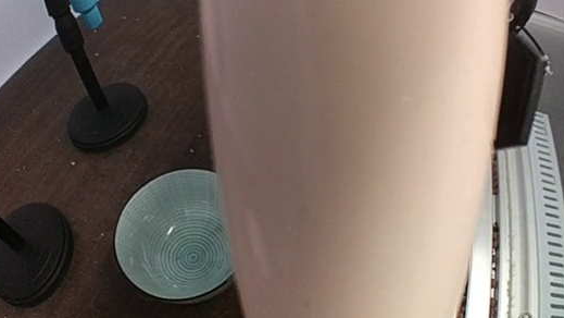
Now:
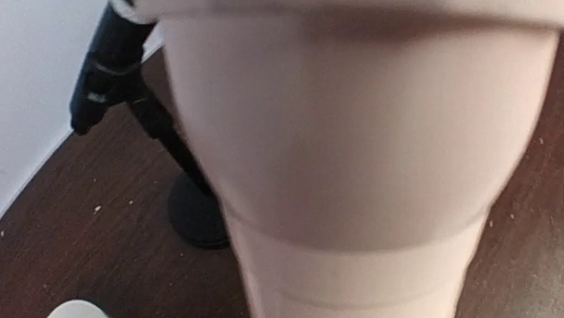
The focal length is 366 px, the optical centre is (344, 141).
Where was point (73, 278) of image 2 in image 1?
out of view
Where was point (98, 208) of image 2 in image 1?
out of view
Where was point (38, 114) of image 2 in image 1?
out of view
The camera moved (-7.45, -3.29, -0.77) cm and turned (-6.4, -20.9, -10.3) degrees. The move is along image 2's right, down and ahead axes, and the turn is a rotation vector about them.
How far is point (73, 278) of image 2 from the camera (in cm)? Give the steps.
In image 1: out of view, so can't triangulate
Depth ≈ 33.1 cm
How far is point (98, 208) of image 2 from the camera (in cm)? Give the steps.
In image 1: out of view, so can't triangulate
Depth ≈ 38.4 cm
